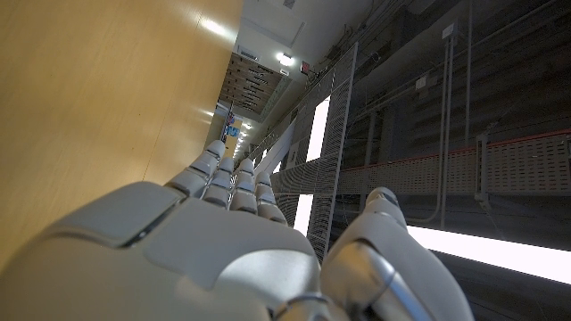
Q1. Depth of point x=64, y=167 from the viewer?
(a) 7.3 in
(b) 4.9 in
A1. (a) 7.3 in

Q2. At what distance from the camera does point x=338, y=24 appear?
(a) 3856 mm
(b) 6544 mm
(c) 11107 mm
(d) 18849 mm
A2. (a) 3856 mm

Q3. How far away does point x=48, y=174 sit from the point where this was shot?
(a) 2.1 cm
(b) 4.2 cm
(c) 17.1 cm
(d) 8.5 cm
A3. (c) 17.1 cm

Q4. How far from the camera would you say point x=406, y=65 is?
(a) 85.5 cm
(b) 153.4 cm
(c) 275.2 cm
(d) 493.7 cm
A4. (c) 275.2 cm

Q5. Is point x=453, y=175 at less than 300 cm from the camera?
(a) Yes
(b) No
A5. (a) Yes

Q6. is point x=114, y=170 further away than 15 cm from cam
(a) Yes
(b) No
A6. (a) Yes

